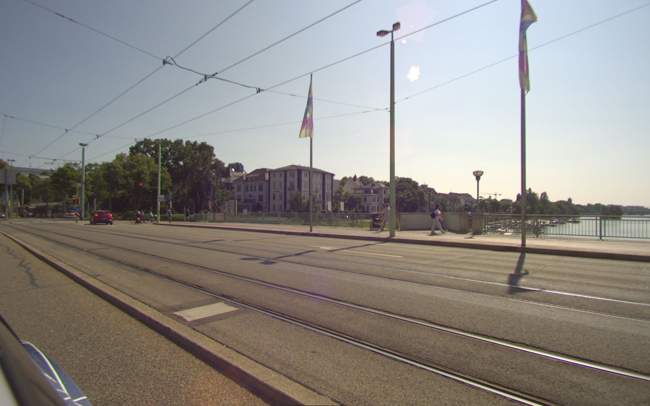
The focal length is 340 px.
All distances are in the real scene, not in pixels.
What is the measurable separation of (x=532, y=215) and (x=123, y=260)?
18.1m

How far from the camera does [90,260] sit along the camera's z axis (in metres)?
9.55

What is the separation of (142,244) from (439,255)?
11642 millimetres

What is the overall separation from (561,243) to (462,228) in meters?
5.78

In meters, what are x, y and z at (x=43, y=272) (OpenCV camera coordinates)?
(-6.69, 1.66, 8.17)

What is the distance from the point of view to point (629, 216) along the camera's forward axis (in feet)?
48.1

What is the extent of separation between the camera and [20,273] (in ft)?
26.4

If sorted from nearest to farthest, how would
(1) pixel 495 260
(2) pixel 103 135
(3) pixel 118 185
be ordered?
1. (1) pixel 495 260
2. (2) pixel 103 135
3. (3) pixel 118 185

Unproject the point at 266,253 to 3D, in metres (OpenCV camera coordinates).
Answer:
(-1.72, 1.63, 10.87)

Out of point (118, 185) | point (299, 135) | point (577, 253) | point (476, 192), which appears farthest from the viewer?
point (118, 185)

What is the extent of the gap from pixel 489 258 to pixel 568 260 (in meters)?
2.47

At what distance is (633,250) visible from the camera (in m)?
11.8

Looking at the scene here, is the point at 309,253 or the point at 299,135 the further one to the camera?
the point at 299,135

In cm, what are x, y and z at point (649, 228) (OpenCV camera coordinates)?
(1377, 108, 1412)

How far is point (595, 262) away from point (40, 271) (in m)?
15.4

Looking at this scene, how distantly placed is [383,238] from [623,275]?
10.5 m

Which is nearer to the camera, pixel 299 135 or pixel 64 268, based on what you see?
pixel 64 268

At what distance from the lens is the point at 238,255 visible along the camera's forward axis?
411 inches

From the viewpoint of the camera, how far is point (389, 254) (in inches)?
460

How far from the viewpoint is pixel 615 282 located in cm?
711

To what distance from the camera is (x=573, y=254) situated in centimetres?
1178

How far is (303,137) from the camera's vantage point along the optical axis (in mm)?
21237

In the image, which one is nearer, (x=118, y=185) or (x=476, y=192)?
(x=476, y=192)
